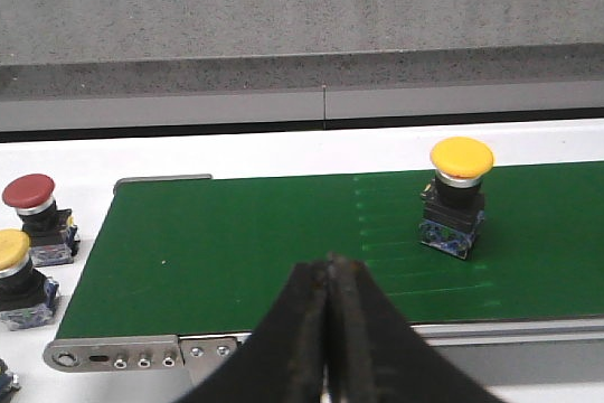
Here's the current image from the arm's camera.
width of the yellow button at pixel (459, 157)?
3.9 centimeters
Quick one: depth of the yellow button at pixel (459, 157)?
35.5 centimeters
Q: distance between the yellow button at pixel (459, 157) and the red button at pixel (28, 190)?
32.7 centimeters
